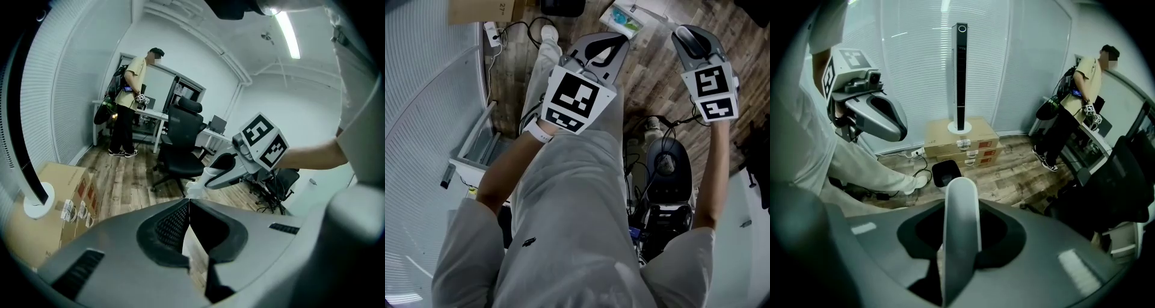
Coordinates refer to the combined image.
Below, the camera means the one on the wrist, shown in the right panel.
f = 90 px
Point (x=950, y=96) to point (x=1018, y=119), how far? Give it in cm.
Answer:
114.1 centimeters
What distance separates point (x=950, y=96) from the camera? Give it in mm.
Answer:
881 millimeters
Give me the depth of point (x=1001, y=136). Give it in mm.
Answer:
1486 millimeters
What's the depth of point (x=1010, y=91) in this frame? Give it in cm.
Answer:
94.2 centimeters
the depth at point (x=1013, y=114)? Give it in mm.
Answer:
1229 millimeters
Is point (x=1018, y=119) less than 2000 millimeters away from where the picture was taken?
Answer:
yes
